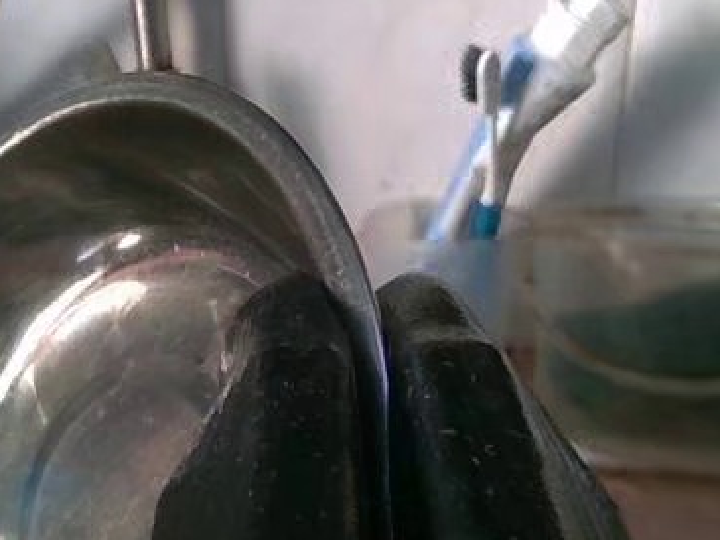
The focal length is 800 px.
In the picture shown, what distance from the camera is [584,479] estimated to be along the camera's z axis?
6.8 cm

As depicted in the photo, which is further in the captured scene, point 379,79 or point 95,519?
point 379,79

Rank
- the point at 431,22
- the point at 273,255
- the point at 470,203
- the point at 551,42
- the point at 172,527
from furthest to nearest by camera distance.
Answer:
the point at 431,22, the point at 470,203, the point at 551,42, the point at 273,255, the point at 172,527

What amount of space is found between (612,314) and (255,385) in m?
0.253

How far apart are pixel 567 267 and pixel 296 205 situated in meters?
0.227

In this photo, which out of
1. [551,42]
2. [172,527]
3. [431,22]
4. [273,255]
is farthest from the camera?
[431,22]

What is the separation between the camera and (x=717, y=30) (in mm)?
366

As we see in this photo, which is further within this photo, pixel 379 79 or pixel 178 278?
pixel 379 79

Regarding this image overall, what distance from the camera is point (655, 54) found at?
37.1cm

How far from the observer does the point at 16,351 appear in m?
0.176

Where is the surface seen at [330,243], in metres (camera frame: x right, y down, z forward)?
(-0.004, -0.003, 0.092)

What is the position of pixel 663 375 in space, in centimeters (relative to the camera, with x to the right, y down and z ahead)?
(10.9, 3.8, 30.0)

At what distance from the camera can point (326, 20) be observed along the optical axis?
37.8 cm

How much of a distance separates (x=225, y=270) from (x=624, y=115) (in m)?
0.284

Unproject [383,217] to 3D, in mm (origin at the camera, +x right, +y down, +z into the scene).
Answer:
(11, -25, 380)

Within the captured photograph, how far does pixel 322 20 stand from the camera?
0.378 meters

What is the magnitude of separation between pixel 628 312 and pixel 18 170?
0.732ft

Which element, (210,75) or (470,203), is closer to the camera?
(470,203)

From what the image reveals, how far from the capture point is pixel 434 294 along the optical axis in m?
0.091

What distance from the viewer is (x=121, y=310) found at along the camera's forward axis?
6.46 inches

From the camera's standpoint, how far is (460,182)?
0.332 metres

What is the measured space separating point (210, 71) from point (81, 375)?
0.843ft

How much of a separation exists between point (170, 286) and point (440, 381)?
0.098 m
